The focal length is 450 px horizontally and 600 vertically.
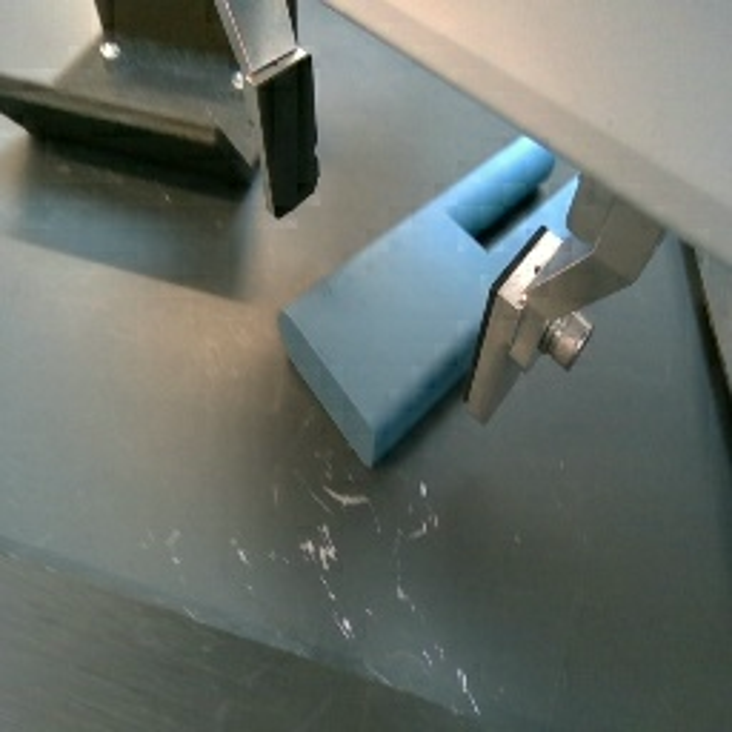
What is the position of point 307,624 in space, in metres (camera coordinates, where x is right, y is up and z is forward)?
(-0.014, -0.055, 0.126)

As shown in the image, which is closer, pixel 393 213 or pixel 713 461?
pixel 713 461

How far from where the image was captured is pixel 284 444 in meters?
0.152

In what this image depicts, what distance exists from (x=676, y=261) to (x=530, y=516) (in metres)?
0.134

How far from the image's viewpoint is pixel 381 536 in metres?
0.139

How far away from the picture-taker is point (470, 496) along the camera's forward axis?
0.147 meters

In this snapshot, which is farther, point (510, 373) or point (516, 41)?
point (510, 373)

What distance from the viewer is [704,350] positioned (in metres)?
0.183

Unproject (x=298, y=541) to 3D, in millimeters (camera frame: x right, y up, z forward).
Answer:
(-18, -41, 137)

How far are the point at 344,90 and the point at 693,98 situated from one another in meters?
0.231

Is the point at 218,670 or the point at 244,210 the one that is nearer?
the point at 218,670

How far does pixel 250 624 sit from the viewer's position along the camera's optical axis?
125mm

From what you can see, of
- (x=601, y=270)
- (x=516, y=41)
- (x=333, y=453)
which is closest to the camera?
(x=516, y=41)

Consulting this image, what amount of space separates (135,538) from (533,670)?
11.9cm

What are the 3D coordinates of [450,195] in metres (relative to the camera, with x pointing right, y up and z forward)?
(0.039, 0.054, 0.188)

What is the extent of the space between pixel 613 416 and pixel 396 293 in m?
0.088

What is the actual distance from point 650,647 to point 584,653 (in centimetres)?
2.0

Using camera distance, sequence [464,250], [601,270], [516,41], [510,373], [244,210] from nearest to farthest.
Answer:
[516,41], [601,270], [510,373], [464,250], [244,210]

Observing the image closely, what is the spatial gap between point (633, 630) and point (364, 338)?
0.104 m

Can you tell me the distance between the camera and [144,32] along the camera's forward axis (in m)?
0.256

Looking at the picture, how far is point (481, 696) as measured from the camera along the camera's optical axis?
0.120 meters

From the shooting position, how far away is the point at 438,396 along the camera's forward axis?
0.495ft

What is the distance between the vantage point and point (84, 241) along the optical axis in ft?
0.626
